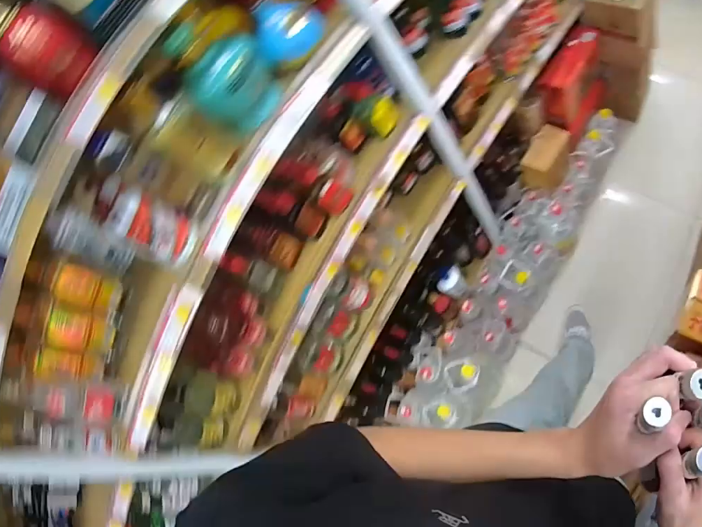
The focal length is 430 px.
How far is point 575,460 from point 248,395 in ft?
2.406

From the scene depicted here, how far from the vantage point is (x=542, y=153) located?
55.87 inches

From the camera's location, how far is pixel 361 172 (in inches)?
37.67

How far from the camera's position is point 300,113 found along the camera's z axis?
0.702 metres

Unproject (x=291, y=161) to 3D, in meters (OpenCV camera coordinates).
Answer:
(-0.130, -0.214, 0.888)

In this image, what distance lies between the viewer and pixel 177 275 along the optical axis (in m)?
0.672

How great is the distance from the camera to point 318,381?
1.115 m

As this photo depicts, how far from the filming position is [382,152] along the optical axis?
954 millimetres

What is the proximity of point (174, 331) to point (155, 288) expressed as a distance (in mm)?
83

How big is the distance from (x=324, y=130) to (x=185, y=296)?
17.74 inches

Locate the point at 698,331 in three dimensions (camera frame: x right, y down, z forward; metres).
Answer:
(0.817, 0.138, 0.775)

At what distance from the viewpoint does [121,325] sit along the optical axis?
0.741 m

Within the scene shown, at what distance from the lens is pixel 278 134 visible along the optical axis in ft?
2.274

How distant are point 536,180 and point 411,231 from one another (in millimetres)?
617

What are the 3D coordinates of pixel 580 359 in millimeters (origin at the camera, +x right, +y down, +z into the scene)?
(720, 295, 1199)

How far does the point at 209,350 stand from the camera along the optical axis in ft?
2.843
